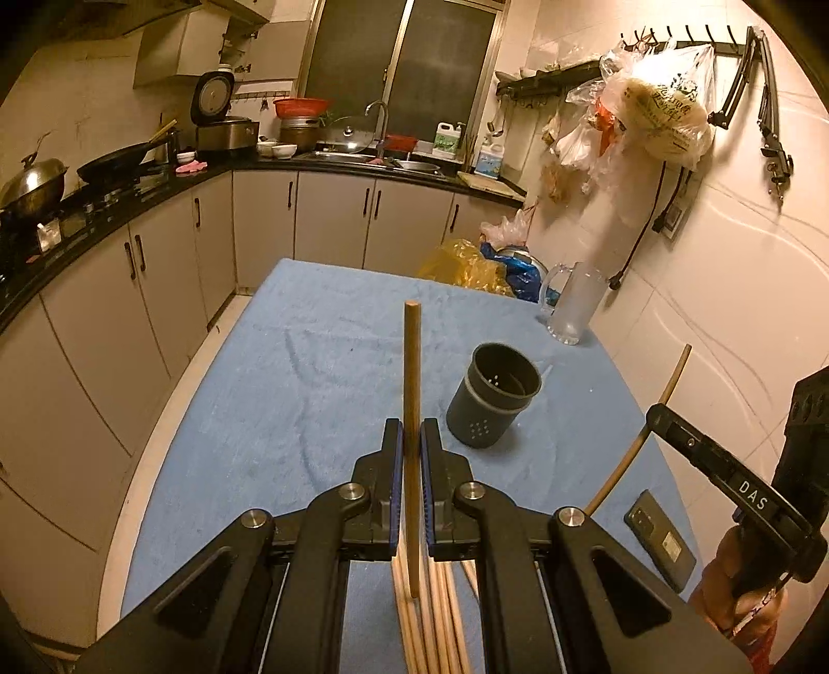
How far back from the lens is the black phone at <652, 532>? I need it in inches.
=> around 10.6 inches
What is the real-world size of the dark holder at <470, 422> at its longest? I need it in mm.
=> around 123 millimetres
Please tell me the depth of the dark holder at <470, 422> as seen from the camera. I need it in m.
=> around 0.341 metres
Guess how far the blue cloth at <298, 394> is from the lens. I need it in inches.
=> around 14.3 inches
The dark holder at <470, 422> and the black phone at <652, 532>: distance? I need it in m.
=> around 0.303 metres
